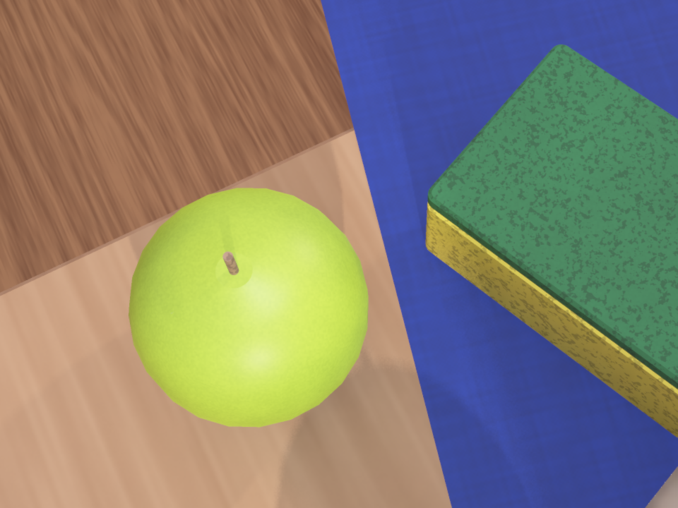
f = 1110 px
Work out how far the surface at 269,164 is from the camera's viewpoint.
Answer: 127 cm
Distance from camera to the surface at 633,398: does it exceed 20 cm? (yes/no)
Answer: yes
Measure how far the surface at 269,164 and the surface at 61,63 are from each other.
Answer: 29 cm
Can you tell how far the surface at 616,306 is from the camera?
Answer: 29 cm
